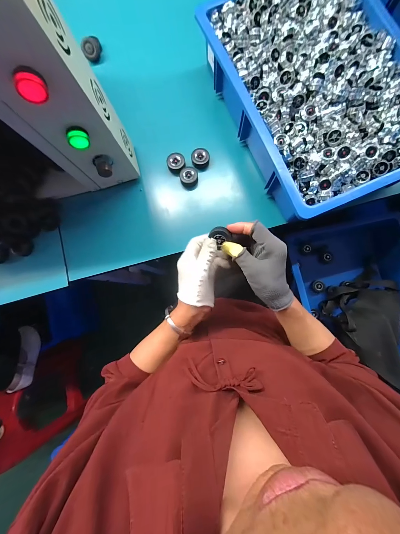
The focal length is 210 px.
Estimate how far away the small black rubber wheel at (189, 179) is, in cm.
44.0
